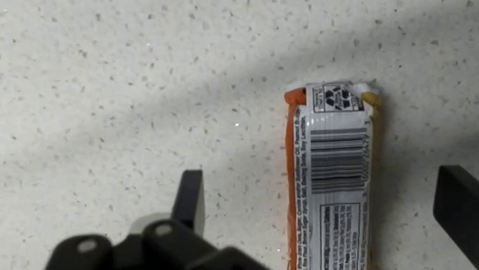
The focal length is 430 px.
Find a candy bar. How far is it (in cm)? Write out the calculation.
Pixel: (337, 165)
Edges: (289, 180), (371, 180)
Apparent size = 371 - 289 = 82 px
Physical size ≈ 3.8 cm
Distance = focal length · physical size / apparent size = 430 · 3.8 / 82 = 19.9 cm
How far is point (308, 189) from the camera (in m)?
0.203
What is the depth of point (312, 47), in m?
0.203
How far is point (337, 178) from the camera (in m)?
0.199
